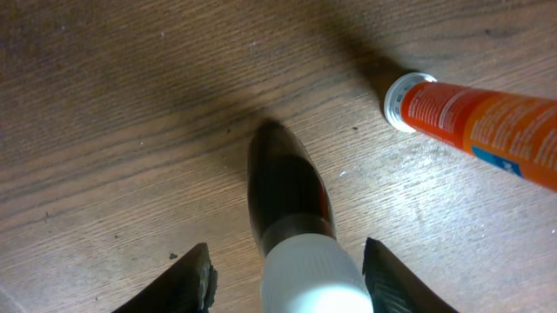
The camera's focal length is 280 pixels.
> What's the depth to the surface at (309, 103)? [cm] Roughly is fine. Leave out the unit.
16
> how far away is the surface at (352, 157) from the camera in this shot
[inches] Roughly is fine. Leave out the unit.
7
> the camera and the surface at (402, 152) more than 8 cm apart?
yep
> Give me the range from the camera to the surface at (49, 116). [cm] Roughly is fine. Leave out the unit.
15
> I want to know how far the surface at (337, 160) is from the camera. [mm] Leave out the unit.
179
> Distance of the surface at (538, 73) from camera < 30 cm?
yep
